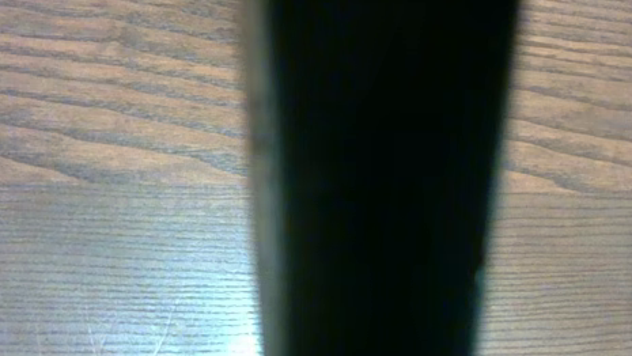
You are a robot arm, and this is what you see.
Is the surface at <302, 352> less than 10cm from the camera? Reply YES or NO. NO.
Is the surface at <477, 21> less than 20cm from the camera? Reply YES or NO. NO.
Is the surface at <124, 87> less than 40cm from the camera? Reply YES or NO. YES.
